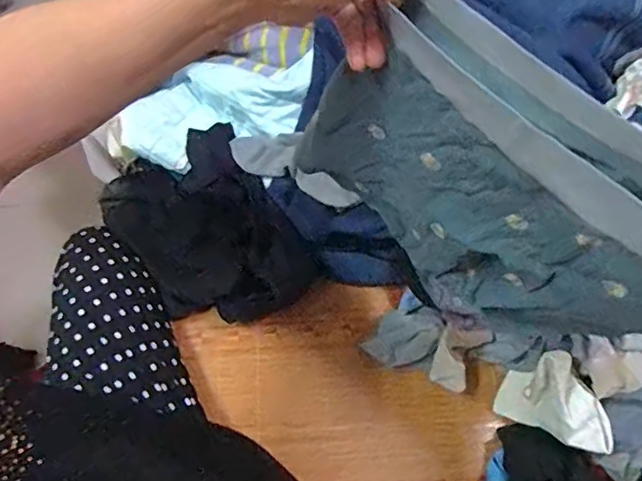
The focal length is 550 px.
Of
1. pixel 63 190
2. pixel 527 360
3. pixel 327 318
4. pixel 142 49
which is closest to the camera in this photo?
pixel 142 49

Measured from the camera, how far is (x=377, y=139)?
0.463m

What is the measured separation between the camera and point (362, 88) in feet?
1.400

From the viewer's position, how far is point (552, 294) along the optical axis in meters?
0.432

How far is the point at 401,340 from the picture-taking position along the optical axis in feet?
2.246

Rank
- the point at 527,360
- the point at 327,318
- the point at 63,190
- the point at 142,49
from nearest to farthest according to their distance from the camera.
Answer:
the point at 142,49 < the point at 527,360 < the point at 327,318 < the point at 63,190

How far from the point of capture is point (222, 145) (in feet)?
2.287

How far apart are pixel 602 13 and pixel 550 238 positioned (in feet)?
1.543

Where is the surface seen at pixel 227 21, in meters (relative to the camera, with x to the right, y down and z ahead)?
(-0.058, -0.135, 0.339)

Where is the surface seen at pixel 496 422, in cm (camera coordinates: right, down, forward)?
(21.6, 22.5, 67.5)

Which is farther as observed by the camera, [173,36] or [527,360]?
[527,360]

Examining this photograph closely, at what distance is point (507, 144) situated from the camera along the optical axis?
0.357 m

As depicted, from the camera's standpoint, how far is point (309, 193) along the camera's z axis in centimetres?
67.4

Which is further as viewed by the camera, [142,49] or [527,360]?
[527,360]

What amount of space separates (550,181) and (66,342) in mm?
532

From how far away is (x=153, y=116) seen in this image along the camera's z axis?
71.2 cm

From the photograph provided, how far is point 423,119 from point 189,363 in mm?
460

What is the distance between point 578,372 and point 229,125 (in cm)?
53.2

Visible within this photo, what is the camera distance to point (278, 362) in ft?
2.309

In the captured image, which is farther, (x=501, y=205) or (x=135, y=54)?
(x=501, y=205)

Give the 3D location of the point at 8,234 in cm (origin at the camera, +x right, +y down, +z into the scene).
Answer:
(-68.5, -1.3, 120.4)

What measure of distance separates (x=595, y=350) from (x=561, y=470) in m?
0.141

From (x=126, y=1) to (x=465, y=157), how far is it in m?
0.240
